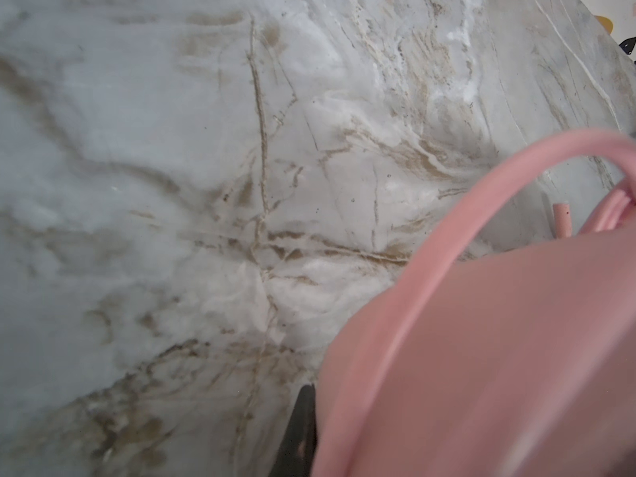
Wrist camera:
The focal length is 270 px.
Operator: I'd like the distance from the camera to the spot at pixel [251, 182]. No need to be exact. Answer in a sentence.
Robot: In this image, the depth of the spot at pixel [251, 182] is roughly 120 mm.
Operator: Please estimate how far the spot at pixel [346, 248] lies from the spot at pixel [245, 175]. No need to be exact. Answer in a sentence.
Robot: The real-world distance between the spot at pixel [346, 248] and the spot at pixel [245, 175] is approximately 56 mm.
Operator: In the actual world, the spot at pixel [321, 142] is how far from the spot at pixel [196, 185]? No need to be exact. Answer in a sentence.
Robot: The spot at pixel [321, 142] and the spot at pixel [196, 185] sit about 63 mm from each other.
